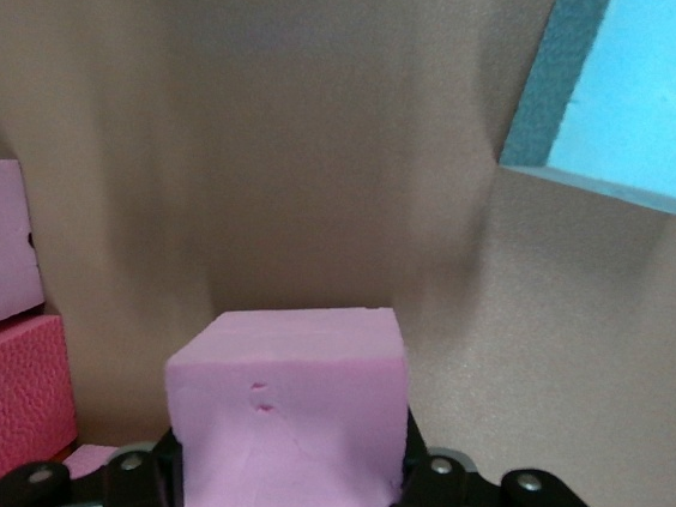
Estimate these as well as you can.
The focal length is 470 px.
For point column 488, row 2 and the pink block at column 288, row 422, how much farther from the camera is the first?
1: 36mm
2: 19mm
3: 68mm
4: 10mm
1
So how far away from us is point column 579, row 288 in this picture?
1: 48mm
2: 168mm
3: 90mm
2
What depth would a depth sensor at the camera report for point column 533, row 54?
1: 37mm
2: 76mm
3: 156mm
3
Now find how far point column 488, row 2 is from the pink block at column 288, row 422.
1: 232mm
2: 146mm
2
